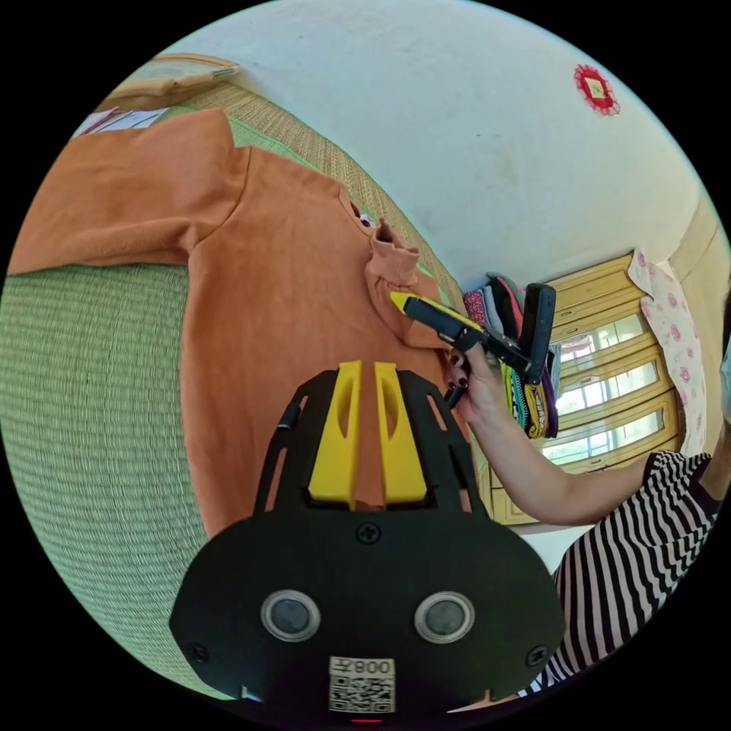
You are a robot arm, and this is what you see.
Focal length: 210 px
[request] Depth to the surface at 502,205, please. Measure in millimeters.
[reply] The surface at 502,205 sits about 769 millimeters away.
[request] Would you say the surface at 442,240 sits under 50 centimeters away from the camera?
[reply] no
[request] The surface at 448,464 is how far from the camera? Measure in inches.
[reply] 2.7 inches, roughly.
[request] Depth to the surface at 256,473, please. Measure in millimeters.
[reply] It's roughly 157 millimeters from the lens.
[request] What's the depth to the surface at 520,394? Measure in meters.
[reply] Looks like 0.824 meters.
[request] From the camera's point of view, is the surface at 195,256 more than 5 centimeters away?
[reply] yes
